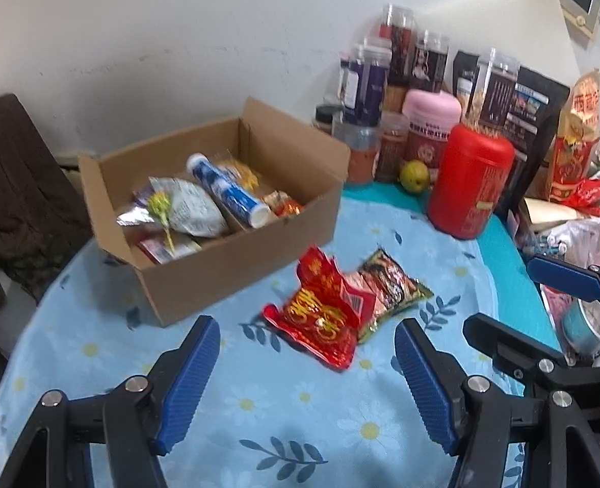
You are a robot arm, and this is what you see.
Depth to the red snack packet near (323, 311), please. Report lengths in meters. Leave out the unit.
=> 0.274
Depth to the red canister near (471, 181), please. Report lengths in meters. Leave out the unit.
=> 0.362
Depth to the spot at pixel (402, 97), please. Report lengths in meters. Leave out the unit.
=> 0.497
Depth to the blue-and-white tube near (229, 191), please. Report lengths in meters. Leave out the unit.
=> 0.345
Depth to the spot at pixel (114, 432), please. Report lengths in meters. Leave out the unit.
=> 0.053
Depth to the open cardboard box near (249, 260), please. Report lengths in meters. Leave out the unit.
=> 0.301
